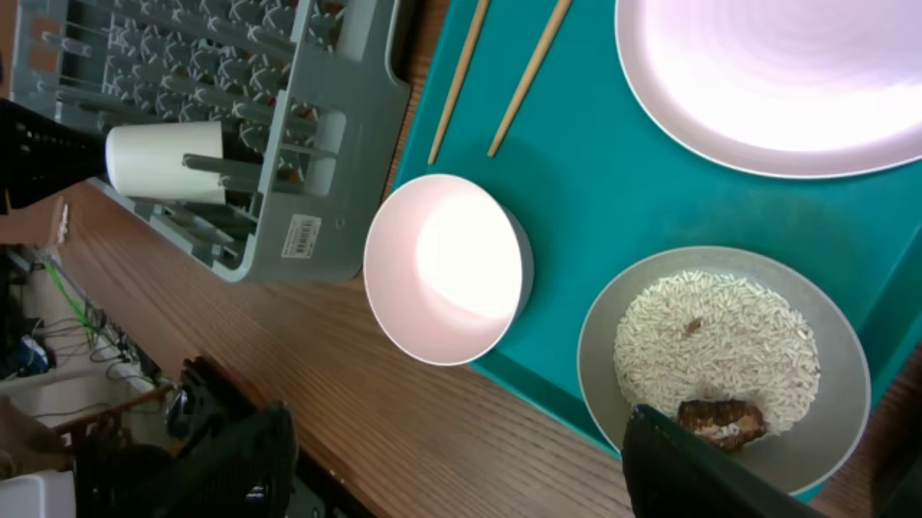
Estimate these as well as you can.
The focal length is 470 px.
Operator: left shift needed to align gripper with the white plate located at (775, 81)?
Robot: no
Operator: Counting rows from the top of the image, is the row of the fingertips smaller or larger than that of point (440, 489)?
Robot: smaller
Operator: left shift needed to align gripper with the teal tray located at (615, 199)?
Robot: no
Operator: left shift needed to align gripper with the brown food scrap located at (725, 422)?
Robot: no
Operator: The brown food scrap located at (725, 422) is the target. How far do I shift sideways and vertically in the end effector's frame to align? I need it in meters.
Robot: right: 0.131 meters / down: 0.097 meters
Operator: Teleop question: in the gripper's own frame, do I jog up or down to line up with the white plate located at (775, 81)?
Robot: up
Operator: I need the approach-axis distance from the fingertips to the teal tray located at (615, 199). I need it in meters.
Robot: 0.200 meters
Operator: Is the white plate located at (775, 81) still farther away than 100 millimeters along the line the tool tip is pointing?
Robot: yes
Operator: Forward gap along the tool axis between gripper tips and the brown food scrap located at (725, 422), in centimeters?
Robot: 10.2 centimeters
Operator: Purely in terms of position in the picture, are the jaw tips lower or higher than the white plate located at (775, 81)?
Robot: lower
